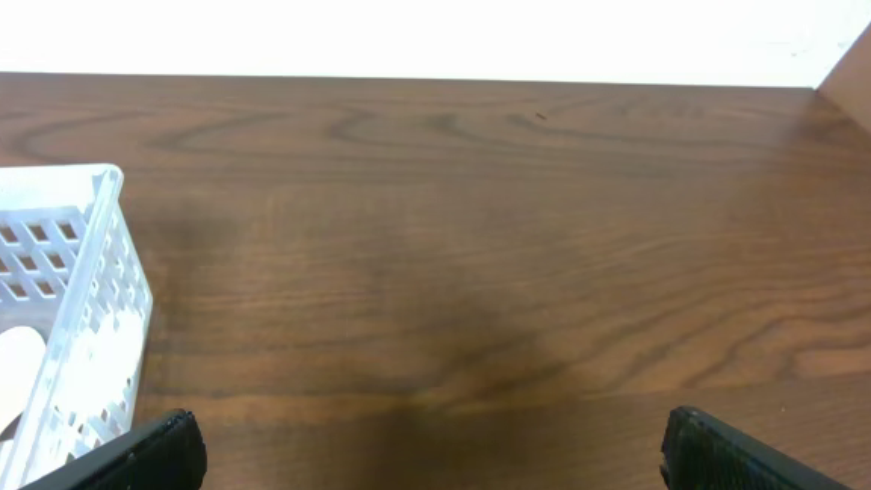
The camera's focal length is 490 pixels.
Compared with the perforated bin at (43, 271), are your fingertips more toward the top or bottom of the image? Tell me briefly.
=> The fingertips are nearer the bottom of the image than the perforated bin at (43, 271).
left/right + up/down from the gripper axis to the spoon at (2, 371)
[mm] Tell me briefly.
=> Shift 212 millimeters to the left and 76 millimeters down.
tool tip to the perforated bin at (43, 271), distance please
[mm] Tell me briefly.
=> The gap is 265 millimeters.
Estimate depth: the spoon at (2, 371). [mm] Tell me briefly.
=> That's 244 millimeters.
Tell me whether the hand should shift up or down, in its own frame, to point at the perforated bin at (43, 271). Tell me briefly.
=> Move down.
